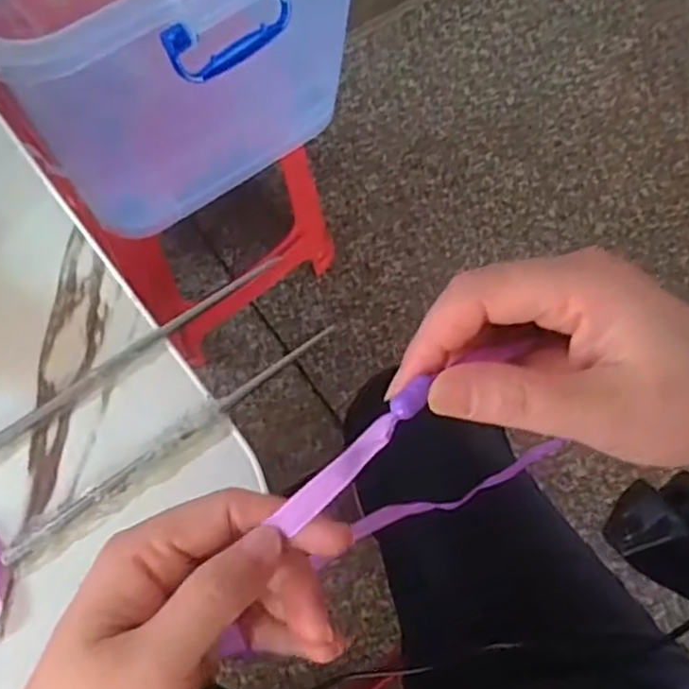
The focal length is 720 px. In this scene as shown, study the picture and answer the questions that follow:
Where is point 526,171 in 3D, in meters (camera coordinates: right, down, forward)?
(0.301, -0.282, 1.214)

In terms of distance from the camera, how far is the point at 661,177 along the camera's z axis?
1205 mm

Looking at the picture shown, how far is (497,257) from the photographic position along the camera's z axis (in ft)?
3.825

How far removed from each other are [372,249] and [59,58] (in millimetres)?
735

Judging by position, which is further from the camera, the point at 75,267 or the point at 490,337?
the point at 75,267

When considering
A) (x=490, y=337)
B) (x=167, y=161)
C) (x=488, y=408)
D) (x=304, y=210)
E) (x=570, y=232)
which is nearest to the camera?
(x=488, y=408)

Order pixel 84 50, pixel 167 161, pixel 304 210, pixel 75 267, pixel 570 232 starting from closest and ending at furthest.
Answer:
pixel 75 267 < pixel 84 50 < pixel 167 161 < pixel 304 210 < pixel 570 232

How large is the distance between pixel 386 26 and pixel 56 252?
42.95 inches

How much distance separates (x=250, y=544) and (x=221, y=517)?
0.045ft

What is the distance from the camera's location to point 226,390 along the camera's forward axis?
1.116 meters

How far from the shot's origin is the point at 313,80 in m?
0.707

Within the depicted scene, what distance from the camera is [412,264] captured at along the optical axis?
3.821 feet

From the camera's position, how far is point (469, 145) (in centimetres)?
122.3

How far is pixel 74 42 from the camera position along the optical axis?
0.467m

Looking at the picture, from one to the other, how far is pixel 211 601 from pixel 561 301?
141mm

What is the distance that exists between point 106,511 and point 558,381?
0.218 metres

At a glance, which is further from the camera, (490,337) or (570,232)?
(570,232)

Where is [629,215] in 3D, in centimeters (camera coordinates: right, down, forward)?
(46.1, -20.4, 118.1)

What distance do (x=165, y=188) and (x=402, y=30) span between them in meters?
0.769

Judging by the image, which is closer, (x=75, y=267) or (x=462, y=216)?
(x=75, y=267)

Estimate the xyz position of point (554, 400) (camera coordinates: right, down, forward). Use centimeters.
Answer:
(6.3, 1.7, 21.5)

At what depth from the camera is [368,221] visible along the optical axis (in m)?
1.186

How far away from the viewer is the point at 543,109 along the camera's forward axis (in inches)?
49.10
